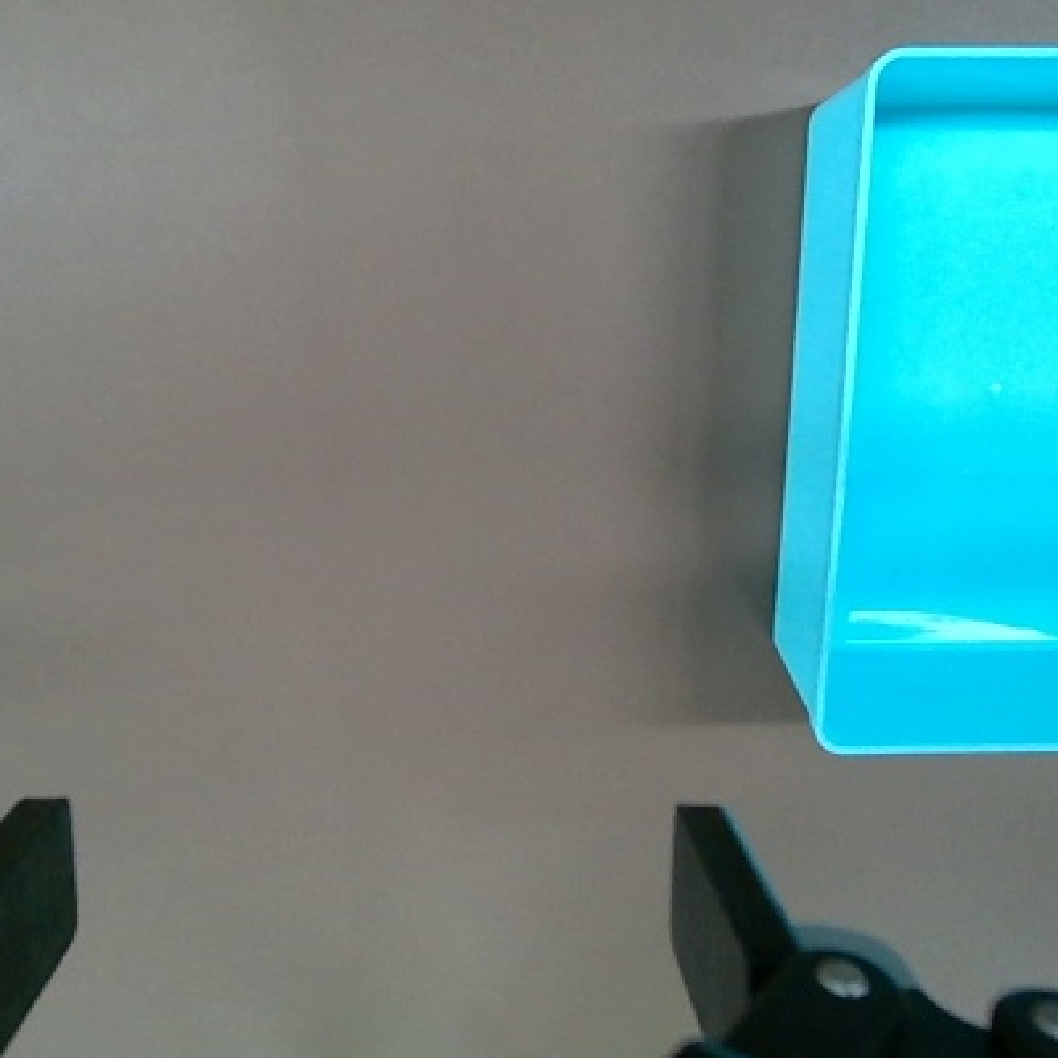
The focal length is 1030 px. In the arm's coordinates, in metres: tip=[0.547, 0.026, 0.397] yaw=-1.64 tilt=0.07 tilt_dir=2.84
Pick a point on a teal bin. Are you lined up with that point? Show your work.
Teal bin: at (823, 424)
Going straight down, the gripper lands at: (433, 445)
Offset right in the image ≈ 0.172 m
Offset up in the image ≈ 0.017 m
Image right, in the arm's axes = (cos(yaw), sin(yaw)) = (cos(-1.64), sin(-1.64)) = (-0.069, -0.998)
Image up, in the arm's axes = (-sin(yaw), cos(yaw)) = (0.998, -0.069)
Move = offset right × image right + offset up × image up = 0.172 × (-0.069, -0.998) + 0.017 × (0.998, -0.069) = (0.005, -0.173) m
New position = tip + move = (0.547, 0.026) + (0.005, -0.173) = (0.552, -0.147) m
Distance to move = √(0.005² + (-0.173)²) = 0.173 m
Lined up (within 0.02 m)? 0.173 ≥ 0.02, so no
